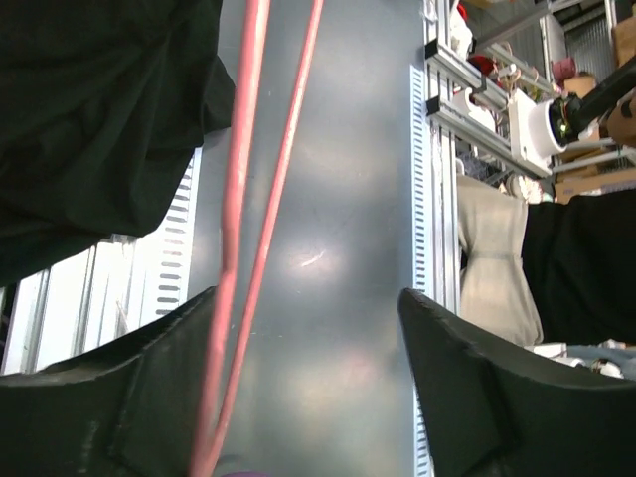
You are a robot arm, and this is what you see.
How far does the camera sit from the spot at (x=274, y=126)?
approximately 0.453 metres

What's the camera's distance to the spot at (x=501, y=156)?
approximately 0.793 metres

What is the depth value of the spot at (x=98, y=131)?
approximately 0.287 metres

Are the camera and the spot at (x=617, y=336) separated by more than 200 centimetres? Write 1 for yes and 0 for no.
0

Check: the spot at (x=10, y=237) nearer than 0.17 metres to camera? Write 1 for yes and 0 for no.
0

